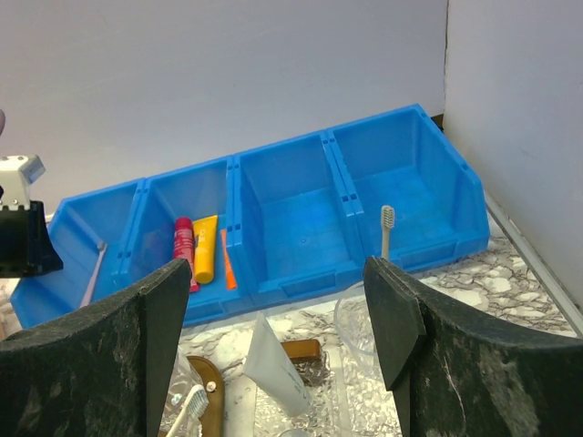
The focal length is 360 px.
From where the picture was taken, point <232, 182> is about 530 mm away.
From where the picture was taken, point <396, 308> is about 106 mm away.
From where the picture was taken, point <94, 247> is about 619 mm away.
From where the picture was taken, point <215, 396> is about 401 mm away.
From where the picture was taken, point <201, 118> is about 684 mm away.
